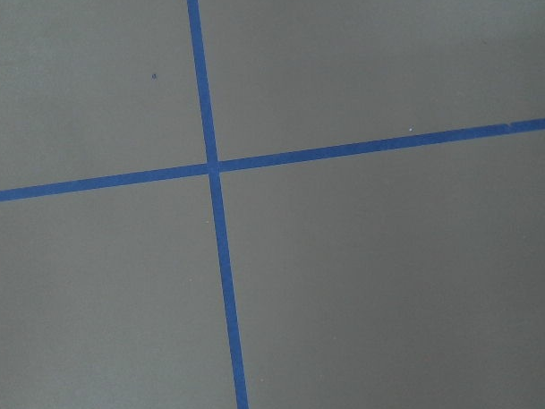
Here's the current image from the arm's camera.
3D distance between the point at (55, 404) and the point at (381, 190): 36.3 centimeters
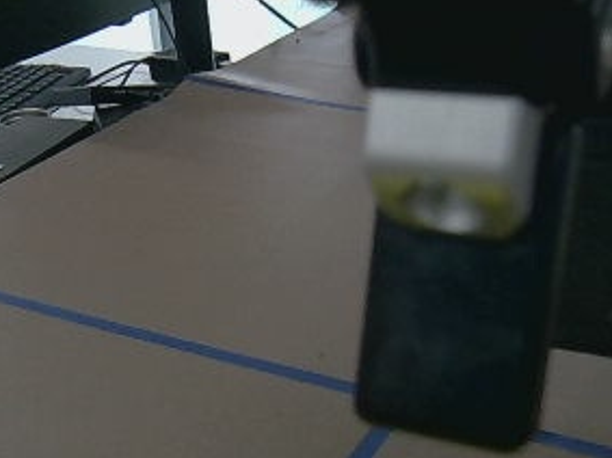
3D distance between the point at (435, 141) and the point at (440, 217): 0.9 centimeters
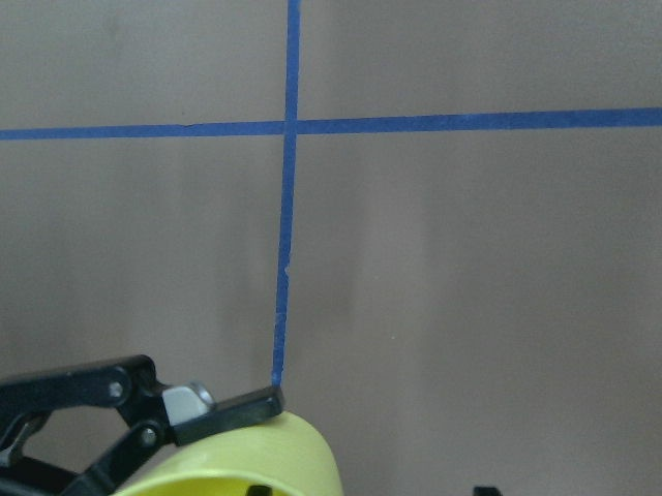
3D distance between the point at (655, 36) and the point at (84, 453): 54.6 centimeters
